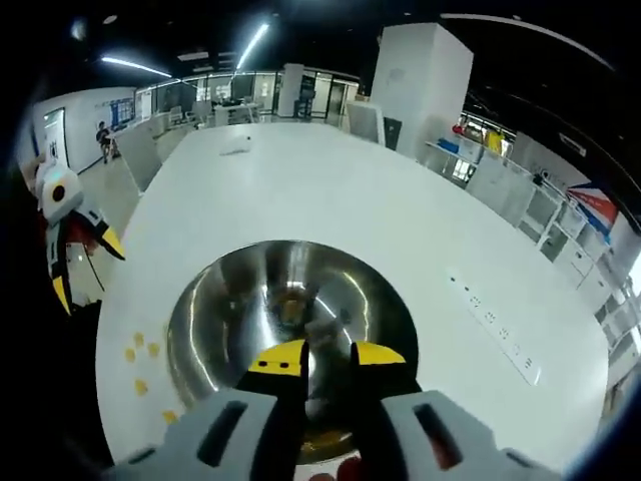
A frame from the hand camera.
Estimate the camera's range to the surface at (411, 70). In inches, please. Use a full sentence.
The camera is separated from the surface at (411, 70) by 79.8 inches.
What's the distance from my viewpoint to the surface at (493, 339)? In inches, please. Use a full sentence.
The surface at (493, 339) is at a depth of 9.3 inches.
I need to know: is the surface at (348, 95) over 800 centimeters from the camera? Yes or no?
No
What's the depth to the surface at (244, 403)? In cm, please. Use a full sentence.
The range from the camera to the surface at (244, 403) is 4.9 centimeters.
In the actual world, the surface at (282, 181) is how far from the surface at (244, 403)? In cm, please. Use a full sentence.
The surface at (282, 181) and the surface at (244, 403) sit about 55.2 centimeters from each other.
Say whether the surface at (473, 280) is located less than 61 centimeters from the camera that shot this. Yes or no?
Yes
